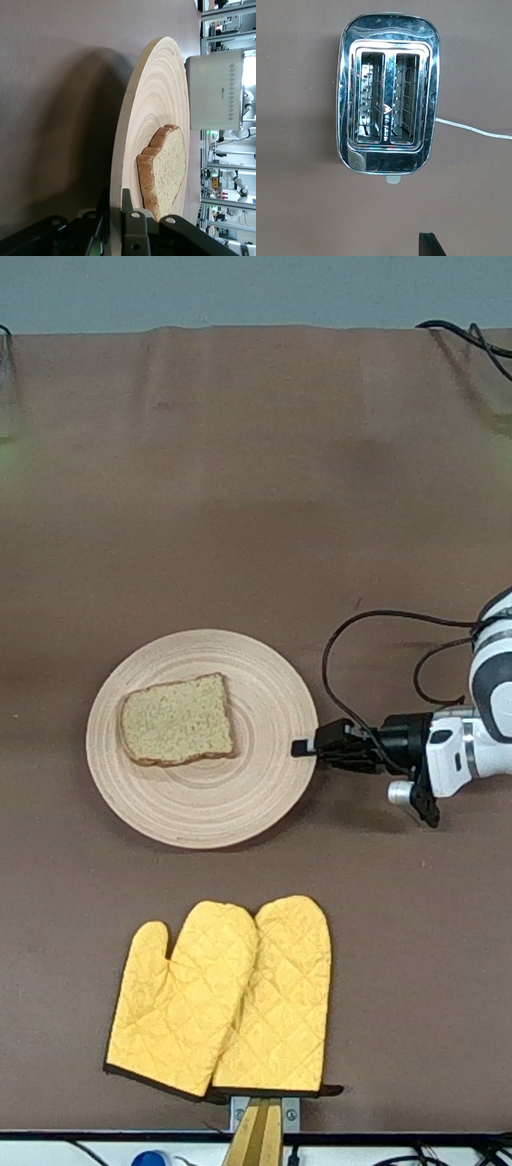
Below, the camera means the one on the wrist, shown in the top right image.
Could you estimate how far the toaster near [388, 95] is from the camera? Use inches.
It's 17.5 in away.
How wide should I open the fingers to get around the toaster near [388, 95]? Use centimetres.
Looks like 15.5 cm.
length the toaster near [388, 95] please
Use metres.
0.242 m end to end.
